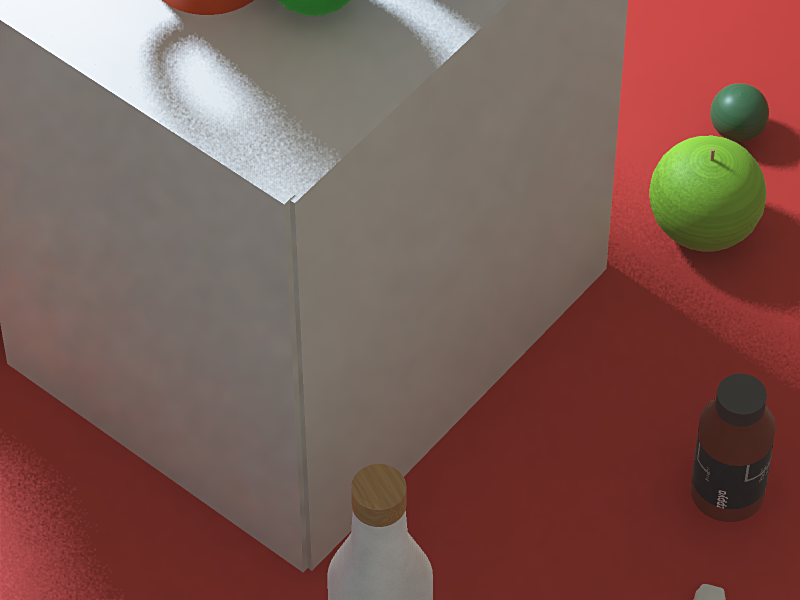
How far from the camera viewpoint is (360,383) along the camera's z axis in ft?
6.178

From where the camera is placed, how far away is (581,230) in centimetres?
204.2

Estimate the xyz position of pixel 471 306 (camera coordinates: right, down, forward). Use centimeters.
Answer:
(4.4, 0.4, 196.0)

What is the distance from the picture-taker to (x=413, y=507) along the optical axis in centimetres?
200.5

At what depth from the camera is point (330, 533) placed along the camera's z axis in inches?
77.53

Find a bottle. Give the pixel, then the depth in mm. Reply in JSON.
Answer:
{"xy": [733, 450], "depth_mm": 1937}

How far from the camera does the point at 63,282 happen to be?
1931mm

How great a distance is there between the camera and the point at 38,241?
191.7cm

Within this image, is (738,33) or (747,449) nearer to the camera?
(747,449)

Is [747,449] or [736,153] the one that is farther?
[736,153]

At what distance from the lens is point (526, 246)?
77.98 inches

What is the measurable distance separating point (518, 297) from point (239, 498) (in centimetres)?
21.8

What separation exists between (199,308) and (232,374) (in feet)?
0.166

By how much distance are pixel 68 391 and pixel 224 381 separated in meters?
0.196

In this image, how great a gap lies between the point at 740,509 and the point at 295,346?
35.1 cm

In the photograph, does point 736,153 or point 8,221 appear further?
point 736,153

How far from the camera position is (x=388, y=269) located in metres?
1.828

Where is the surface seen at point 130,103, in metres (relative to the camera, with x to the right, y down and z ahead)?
(-0.145, -0.106, 1.724)
